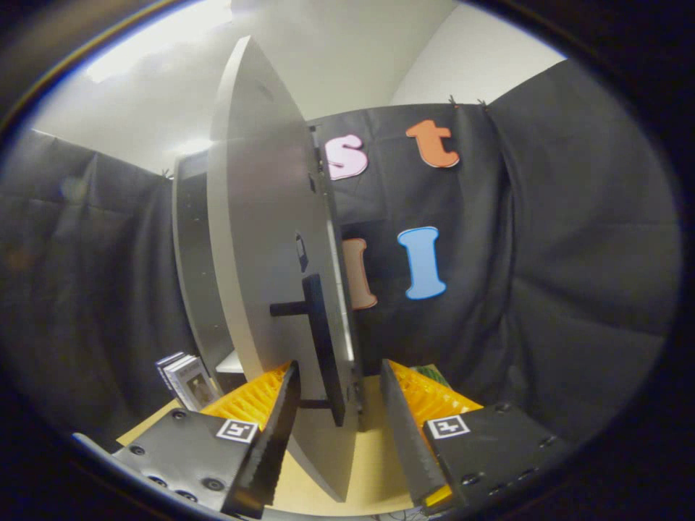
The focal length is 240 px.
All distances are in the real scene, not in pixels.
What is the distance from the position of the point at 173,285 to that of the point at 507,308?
4.856ft

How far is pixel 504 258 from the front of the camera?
740mm

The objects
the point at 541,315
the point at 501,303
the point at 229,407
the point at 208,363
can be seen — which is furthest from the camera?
the point at 501,303

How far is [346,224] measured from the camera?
867 mm

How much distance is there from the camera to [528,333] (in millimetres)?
660

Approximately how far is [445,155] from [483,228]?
13.29 inches

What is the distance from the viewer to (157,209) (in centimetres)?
86.9

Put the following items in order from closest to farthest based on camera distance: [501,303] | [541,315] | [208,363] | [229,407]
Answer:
[229,407]
[208,363]
[541,315]
[501,303]

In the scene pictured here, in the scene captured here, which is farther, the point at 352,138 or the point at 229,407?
the point at 352,138

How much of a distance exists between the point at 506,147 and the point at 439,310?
2.544 feet

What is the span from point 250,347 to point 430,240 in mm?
778

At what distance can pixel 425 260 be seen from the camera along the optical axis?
2.683ft

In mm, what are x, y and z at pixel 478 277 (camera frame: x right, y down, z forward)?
(472, 66, 765)

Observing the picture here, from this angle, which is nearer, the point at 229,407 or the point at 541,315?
the point at 229,407

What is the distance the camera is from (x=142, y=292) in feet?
2.402

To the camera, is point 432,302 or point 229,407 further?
point 432,302

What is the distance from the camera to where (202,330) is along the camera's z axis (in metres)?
0.466

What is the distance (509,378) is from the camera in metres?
0.756

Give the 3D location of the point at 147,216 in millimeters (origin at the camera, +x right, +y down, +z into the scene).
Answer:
(-938, -252, 804)

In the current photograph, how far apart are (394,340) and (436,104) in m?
1.153

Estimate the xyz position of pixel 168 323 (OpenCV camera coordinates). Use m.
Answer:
(-0.824, 0.324, 0.825)

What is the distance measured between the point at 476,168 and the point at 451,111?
1.078 feet

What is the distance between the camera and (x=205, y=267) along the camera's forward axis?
539 mm
